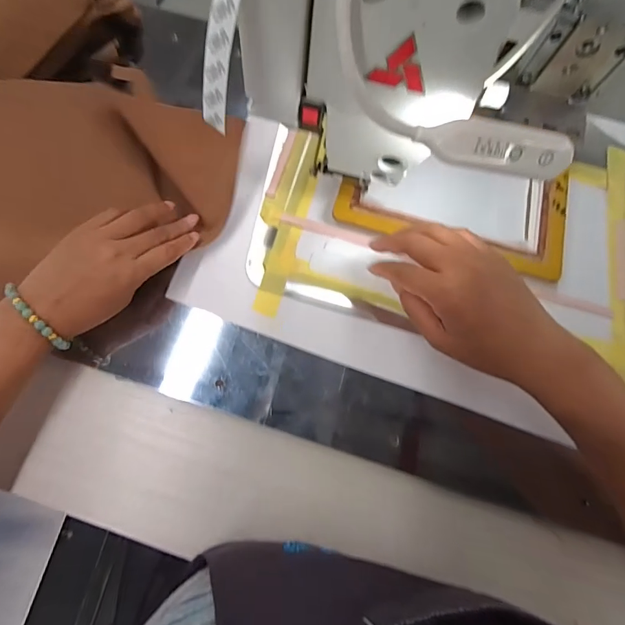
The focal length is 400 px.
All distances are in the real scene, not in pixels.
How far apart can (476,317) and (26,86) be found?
1.476 feet

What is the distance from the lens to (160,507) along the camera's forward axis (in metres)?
0.349

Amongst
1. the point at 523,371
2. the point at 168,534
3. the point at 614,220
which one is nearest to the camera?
the point at 523,371

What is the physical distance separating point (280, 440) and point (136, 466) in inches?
4.93

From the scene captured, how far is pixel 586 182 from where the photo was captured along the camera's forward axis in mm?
467

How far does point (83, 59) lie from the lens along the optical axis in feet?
1.356

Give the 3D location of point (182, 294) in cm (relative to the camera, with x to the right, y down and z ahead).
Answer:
(-12.5, -2.0, 37.7)

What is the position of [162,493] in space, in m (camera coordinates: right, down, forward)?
(-0.128, 0.150, 0.352)

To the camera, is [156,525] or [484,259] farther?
[156,525]

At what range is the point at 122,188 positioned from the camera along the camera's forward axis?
15.17 inches

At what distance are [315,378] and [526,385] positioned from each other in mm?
166

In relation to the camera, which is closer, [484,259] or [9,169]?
[484,259]

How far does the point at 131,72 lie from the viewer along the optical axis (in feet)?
1.315

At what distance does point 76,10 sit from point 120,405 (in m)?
0.428

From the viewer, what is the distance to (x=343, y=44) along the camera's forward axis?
0.715ft

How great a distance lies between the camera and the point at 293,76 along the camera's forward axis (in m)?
0.258

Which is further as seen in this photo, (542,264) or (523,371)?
(542,264)

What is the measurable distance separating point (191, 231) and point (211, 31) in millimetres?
200

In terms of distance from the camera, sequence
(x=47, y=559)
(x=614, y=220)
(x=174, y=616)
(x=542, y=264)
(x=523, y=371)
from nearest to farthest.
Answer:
(x=174, y=616) → (x=523, y=371) → (x=542, y=264) → (x=614, y=220) → (x=47, y=559)

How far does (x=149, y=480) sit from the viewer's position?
13.92 inches

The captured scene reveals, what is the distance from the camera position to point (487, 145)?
241mm

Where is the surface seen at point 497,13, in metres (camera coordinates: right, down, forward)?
(0.093, -0.150, 0.189)

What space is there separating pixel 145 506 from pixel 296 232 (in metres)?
0.279
